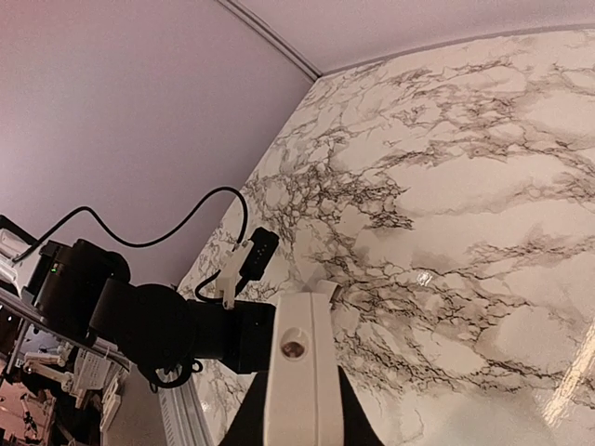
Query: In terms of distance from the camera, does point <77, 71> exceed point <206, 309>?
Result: Yes
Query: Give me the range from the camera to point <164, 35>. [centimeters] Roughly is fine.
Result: 69 centimetres
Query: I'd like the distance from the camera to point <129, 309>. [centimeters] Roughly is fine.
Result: 19 centimetres
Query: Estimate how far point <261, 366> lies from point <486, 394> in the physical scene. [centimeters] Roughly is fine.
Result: 19 centimetres
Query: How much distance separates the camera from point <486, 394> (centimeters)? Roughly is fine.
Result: 18 centimetres
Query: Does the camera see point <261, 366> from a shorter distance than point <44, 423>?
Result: Yes
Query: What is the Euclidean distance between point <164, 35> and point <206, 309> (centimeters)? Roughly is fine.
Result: 73 centimetres
